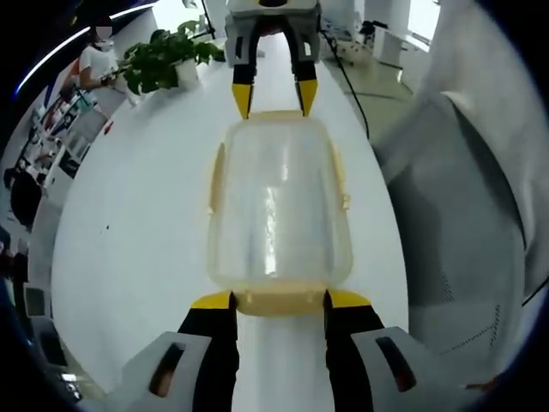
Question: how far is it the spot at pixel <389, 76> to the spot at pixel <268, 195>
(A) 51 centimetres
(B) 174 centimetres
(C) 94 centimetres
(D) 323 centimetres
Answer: (D)

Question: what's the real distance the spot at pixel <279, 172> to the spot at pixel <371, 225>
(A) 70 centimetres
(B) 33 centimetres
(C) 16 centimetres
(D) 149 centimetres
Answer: (C)

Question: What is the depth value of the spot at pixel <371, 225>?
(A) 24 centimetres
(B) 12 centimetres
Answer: (A)

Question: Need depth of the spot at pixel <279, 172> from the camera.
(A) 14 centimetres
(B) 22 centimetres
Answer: (B)

